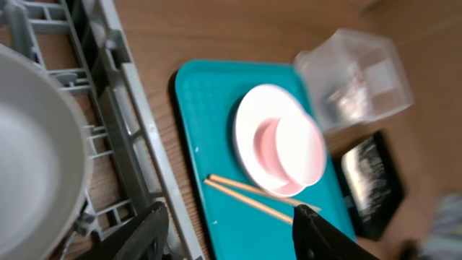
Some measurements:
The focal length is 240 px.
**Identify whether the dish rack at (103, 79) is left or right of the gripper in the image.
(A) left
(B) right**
(A)

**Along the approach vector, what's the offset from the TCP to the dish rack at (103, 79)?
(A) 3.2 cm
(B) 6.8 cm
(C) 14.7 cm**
(C)

